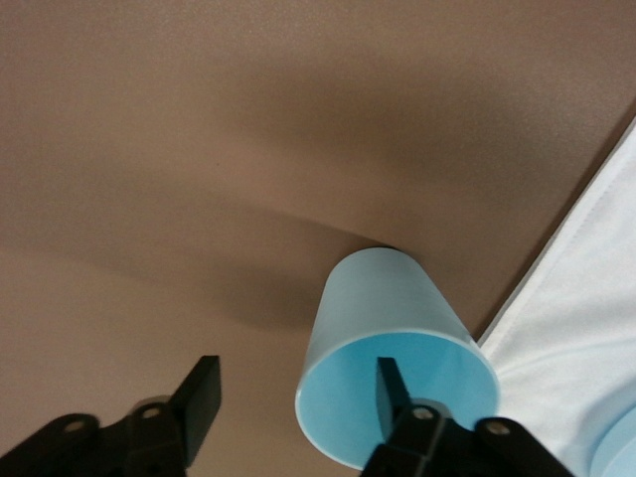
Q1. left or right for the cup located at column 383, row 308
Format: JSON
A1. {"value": "right"}

